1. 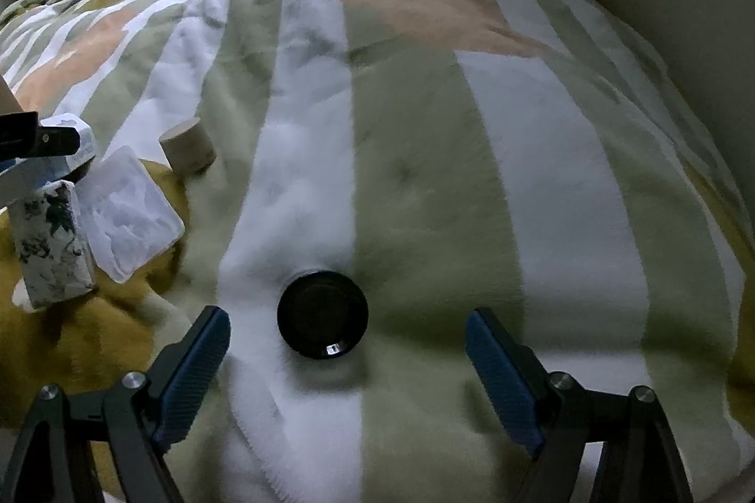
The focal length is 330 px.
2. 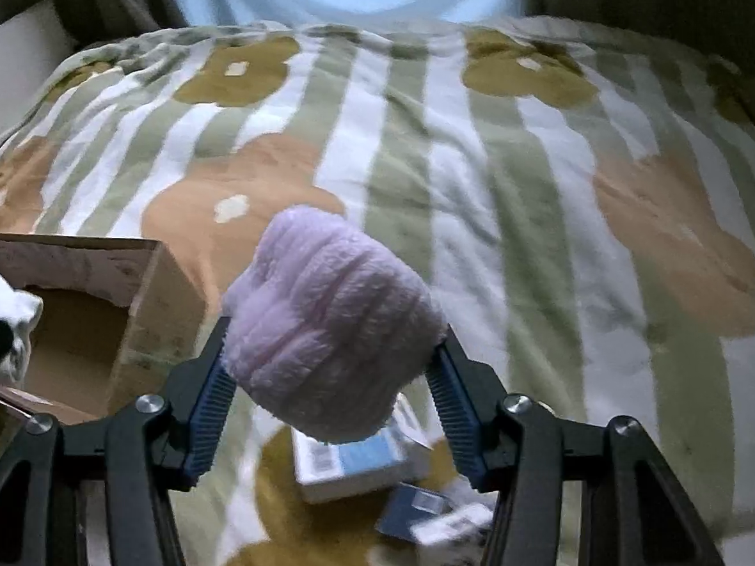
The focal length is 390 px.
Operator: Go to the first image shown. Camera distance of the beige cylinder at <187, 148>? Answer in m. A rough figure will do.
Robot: 0.19
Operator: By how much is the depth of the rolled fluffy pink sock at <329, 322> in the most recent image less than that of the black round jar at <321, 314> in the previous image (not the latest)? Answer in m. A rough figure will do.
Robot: 0.03
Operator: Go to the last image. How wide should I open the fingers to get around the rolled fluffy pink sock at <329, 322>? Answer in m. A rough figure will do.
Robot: 0.06
